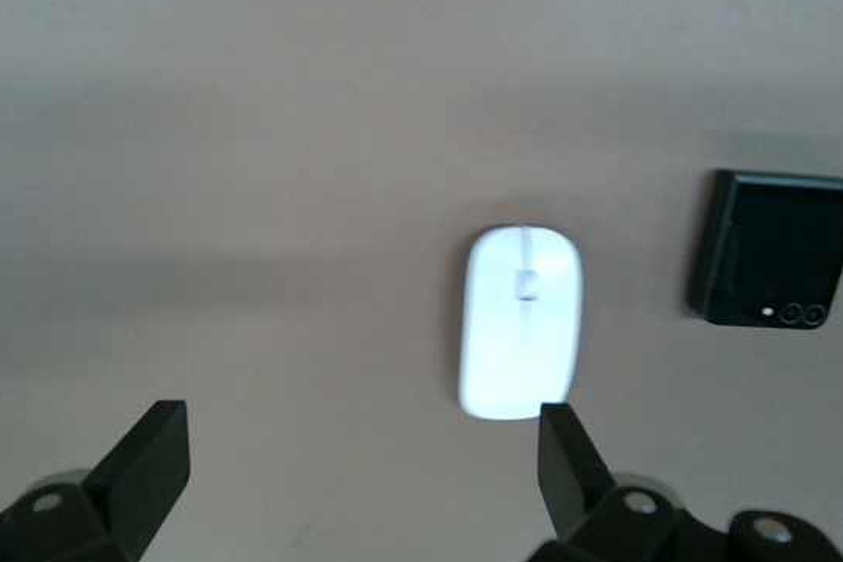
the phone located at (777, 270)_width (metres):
0.075
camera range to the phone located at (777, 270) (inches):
12.1
